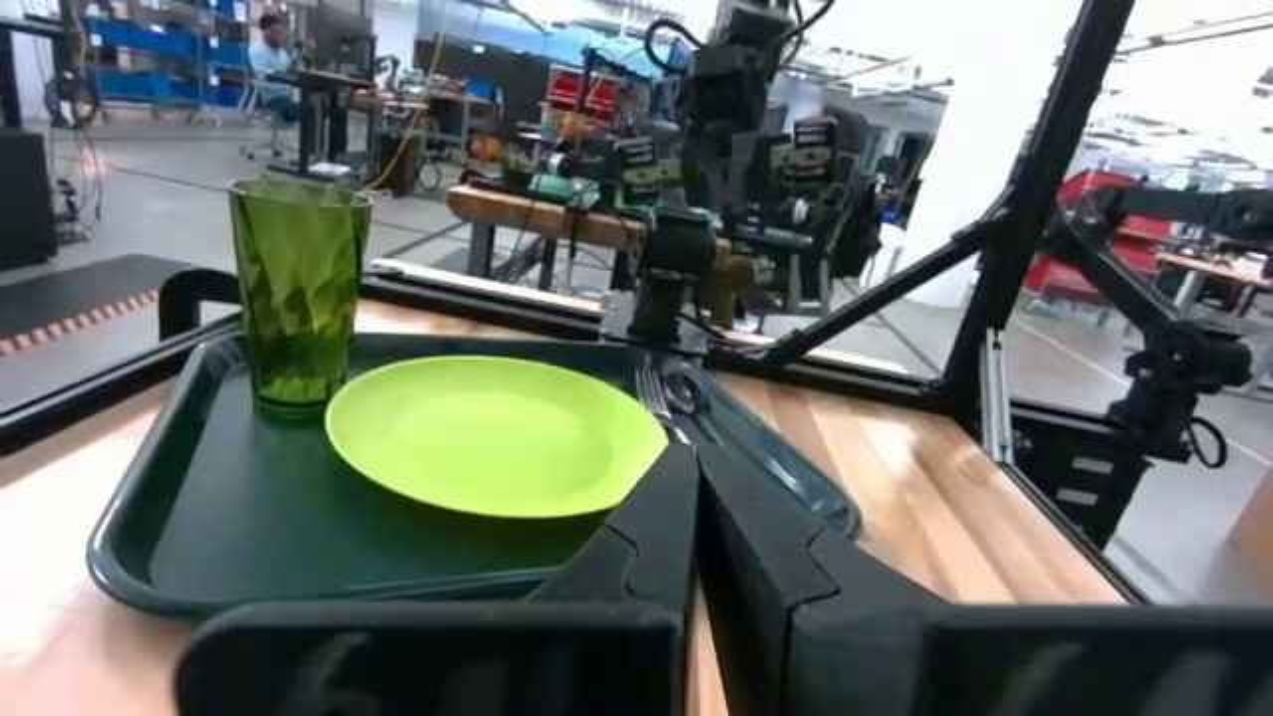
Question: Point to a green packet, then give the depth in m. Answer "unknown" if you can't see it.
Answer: unknown

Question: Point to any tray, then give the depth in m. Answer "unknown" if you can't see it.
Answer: <199, 537>, 0.335 metres

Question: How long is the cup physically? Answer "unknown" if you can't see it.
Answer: Around 0.177 metres.

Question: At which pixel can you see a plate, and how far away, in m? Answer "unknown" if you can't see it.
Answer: <488, 428>, 0.500 metres

